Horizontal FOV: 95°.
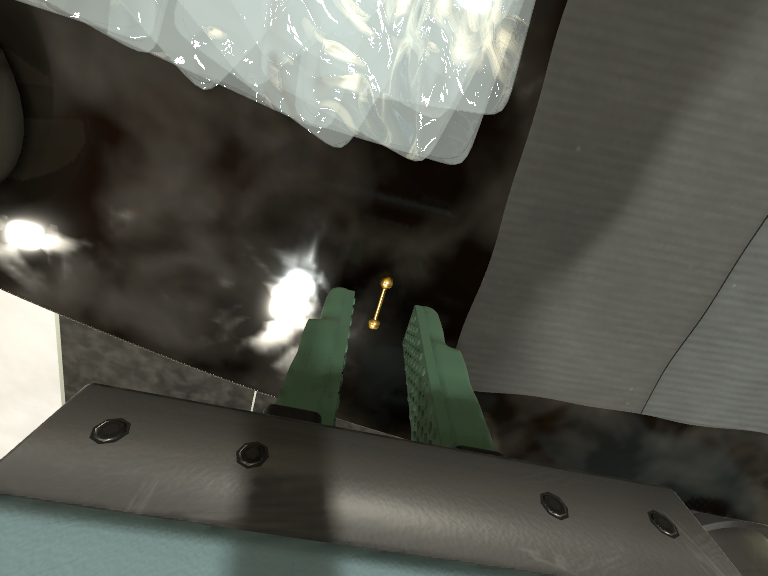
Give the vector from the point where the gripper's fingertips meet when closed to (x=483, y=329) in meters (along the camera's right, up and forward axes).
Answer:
(0.050, -0.008, 0.020)

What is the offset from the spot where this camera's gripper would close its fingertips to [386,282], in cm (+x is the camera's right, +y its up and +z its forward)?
(0.3, 1.5, 0.4)

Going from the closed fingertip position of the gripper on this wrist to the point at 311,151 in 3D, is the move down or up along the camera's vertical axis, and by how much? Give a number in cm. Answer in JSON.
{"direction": "up", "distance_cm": 6.6}

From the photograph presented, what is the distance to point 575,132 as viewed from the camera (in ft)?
0.444

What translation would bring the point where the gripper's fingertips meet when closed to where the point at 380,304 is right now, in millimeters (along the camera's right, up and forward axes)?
(0, 5, 10)

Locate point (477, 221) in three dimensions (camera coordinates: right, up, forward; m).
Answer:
(0.040, 0.028, 0.150)

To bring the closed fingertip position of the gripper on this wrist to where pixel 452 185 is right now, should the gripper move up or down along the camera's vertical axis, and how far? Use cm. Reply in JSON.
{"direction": "up", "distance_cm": 5.4}

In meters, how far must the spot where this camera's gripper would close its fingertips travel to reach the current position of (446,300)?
0.035

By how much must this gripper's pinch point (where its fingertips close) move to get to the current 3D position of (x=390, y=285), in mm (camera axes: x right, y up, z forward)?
(5, 14, 5)

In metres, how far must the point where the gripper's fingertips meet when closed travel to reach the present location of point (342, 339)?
0.042

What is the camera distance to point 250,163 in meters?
0.140

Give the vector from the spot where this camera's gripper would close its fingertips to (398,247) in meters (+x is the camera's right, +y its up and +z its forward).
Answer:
(0.008, 0.030, 0.003)

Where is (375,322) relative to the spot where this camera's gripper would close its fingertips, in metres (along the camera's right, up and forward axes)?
(-0.002, -0.003, 0.013)

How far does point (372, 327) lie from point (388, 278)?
0.025 m

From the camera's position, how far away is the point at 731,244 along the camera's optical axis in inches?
6.07

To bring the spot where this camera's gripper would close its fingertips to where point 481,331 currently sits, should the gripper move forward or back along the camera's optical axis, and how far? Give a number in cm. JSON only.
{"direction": "forward", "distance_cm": 2.0}

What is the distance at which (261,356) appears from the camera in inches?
7.04

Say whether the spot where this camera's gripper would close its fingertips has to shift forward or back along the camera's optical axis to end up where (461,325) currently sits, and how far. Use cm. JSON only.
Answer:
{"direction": "forward", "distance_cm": 1.9}
